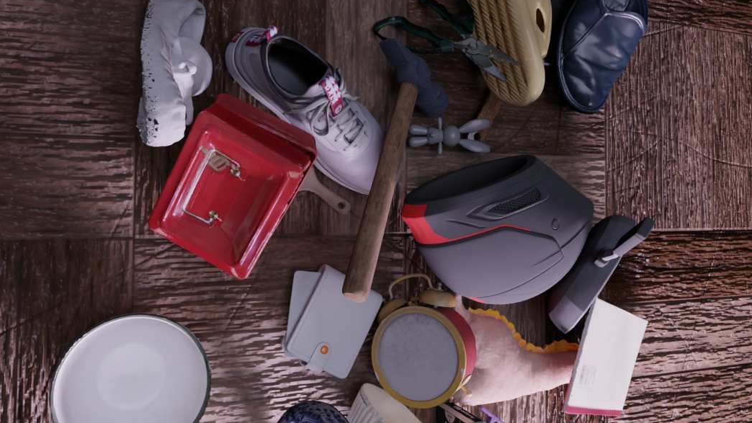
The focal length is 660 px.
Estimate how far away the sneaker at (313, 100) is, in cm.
76.7
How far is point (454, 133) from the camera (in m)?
0.86
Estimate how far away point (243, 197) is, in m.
0.66
